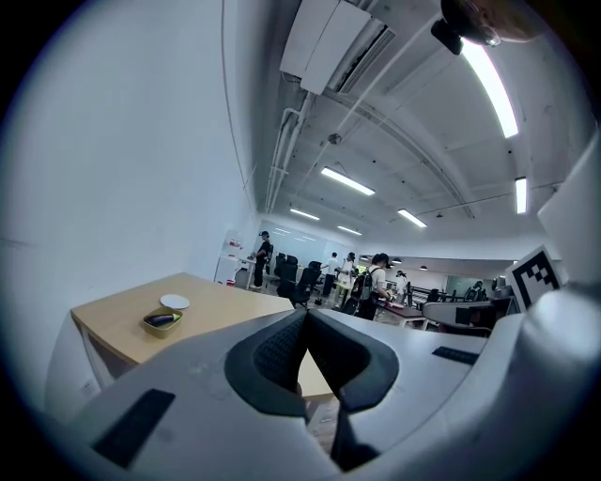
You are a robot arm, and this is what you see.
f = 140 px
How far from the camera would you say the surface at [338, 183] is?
4.03 metres

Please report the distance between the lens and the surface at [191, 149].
0.67 metres

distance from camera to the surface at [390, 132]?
1.69 metres

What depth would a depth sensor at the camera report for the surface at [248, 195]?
2.92 metres

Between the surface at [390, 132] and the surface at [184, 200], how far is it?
2.74 metres

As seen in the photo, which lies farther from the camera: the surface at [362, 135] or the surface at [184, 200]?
the surface at [362, 135]

